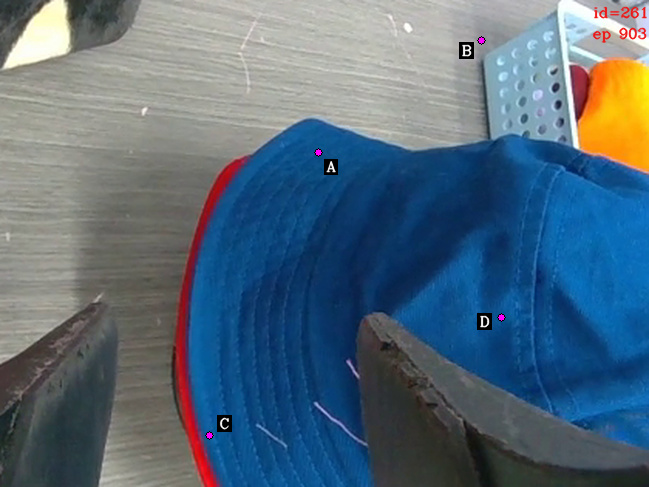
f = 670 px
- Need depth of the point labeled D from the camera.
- roughly 21.5 cm
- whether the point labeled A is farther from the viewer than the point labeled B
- no
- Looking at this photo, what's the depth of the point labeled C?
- roughly 25.7 cm
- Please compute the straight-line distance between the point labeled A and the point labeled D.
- roughly 10.7 cm
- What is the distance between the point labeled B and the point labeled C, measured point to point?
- roughly 48.0 cm
